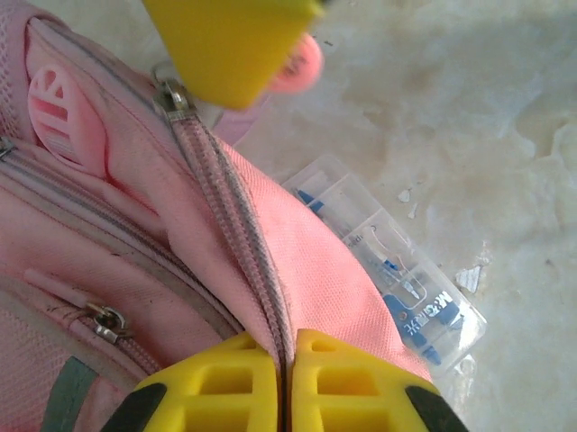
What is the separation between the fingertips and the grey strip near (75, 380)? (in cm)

About 9.3 cm.

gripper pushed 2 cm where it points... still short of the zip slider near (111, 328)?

yes

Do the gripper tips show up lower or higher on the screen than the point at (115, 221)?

The gripper tips are lower in the picture.

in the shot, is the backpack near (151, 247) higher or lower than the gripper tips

In the shot, the backpack near (151, 247) appears higher than the gripper tips.

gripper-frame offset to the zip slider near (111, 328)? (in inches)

In the end effector's own frame, reaching the zip slider near (111, 328) takes a move of 2.7 in left, 1.0 in down and 1.3 in forward.

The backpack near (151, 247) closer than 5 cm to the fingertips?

no

